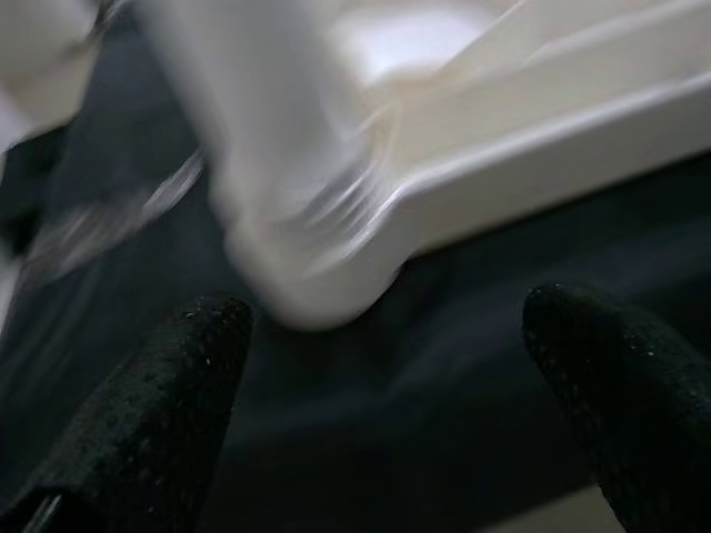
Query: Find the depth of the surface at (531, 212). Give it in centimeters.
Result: About 19.1cm
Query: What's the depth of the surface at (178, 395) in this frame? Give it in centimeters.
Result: About 6.5cm
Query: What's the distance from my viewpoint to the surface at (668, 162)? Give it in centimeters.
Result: About 18.9cm
